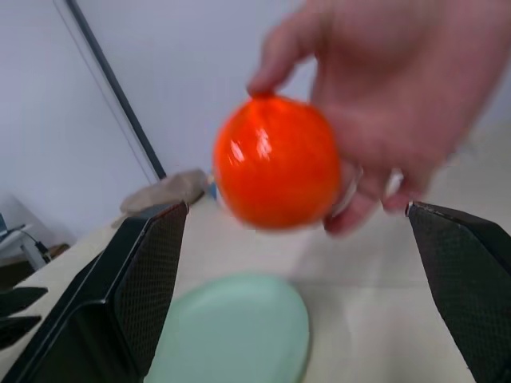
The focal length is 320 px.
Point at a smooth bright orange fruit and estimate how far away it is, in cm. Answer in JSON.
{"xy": [275, 162], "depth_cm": 12.3}
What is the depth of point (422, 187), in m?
0.164
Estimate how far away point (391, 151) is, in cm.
14.3
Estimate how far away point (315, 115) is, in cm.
13.8
